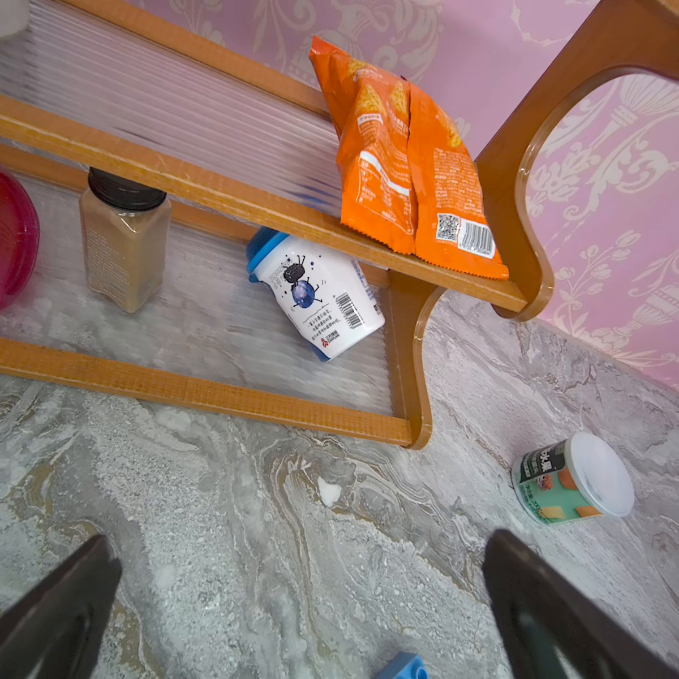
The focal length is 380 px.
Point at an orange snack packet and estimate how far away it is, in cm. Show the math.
Pixel: (368, 100)
Endpoints: (357, 60), (393, 250)
Apparent span = sqrt((393 - 357)^2 + (250 - 60)^2) = 193 px
True span ≈ 11.4 cm
Depth = focal length * true span / apparent span = 380 * 11.4 / 193 = 22.4 cm
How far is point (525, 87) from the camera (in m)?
0.382
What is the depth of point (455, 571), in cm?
30.8
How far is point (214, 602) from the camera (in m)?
0.232
